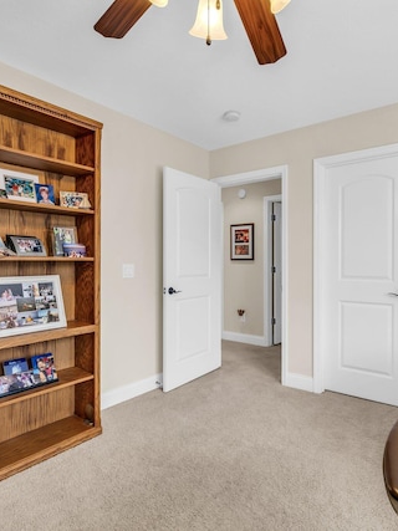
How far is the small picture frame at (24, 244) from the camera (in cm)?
217.8
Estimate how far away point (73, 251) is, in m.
2.344
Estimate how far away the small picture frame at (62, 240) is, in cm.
234.4
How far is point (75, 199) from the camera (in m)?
2.365
